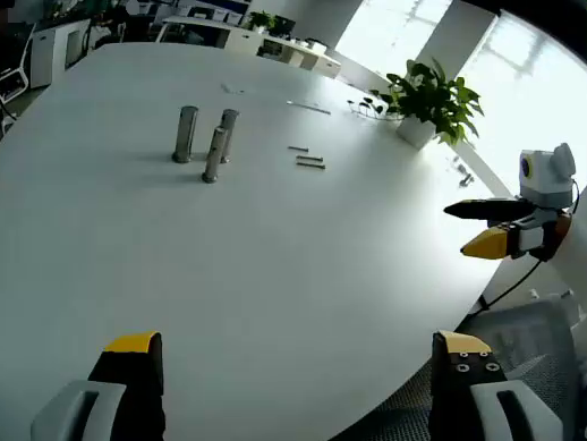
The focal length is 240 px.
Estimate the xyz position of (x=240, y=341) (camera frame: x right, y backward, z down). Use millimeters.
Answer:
(-40, -160, 91)

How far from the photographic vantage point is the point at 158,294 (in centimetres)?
15.8

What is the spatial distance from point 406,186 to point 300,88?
1.900 ft

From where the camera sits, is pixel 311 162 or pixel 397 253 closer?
pixel 397 253

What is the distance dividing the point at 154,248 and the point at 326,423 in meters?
0.203

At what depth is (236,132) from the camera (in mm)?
383

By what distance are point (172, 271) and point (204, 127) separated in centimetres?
27.2

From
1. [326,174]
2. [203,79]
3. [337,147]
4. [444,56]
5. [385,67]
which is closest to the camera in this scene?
[326,174]

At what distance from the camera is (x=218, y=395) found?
0.409ft

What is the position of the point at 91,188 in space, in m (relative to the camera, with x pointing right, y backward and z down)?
(-0.219, -0.190, -0.038)

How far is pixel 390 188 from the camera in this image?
46.9 centimetres

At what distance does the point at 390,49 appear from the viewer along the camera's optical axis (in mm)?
2800

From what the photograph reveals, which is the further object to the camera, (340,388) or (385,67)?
(385,67)

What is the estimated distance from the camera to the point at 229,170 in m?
0.300

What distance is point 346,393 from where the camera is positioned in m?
0.155

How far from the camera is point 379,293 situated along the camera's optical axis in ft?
0.820

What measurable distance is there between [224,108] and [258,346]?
45.0cm

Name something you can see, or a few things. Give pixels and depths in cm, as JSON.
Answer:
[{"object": "metal pins", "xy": [214, 157], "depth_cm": 25.7}, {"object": "potted plant", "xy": [431, 101], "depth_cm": 70.2}]
